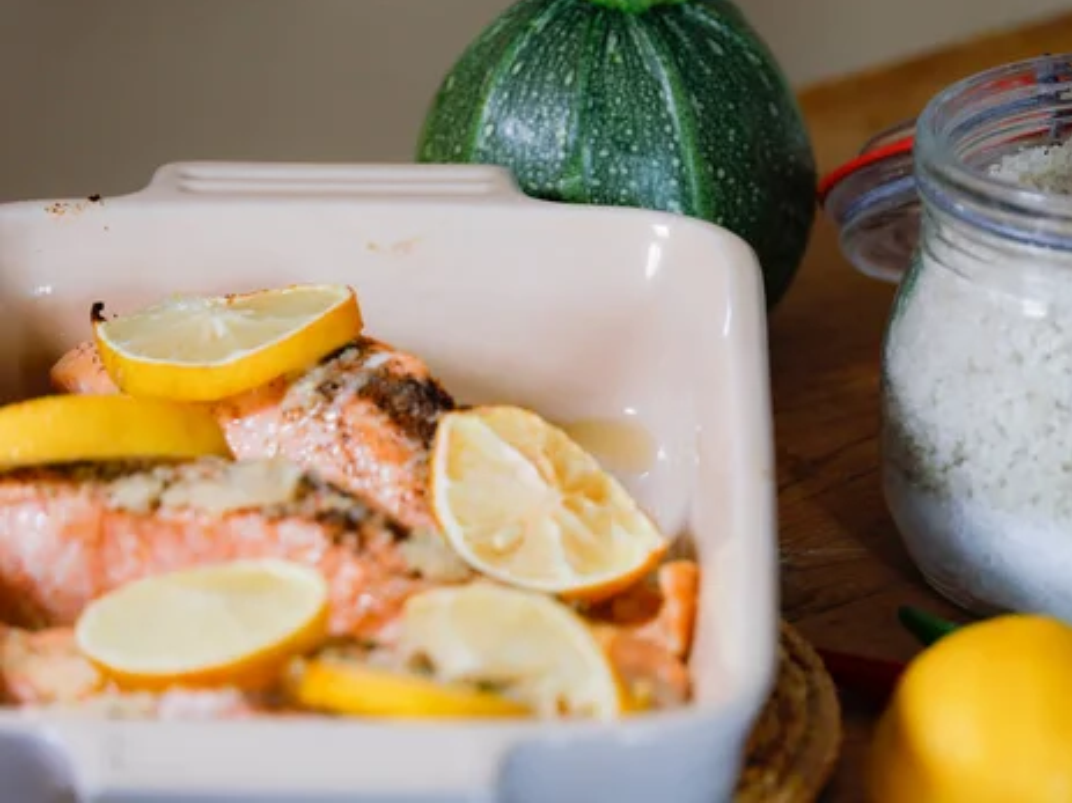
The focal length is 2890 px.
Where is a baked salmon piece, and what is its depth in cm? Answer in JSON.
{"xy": [325, 422], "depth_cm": 61.0}
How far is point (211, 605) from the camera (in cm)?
53.5
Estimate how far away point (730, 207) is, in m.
0.708
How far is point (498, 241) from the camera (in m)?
0.651
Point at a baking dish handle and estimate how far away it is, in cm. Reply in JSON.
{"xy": [329, 181], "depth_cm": 67.0}
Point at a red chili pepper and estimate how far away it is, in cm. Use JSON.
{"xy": [862, 674], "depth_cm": 60.3}
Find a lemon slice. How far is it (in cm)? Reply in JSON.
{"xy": [225, 341], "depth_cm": 61.7}
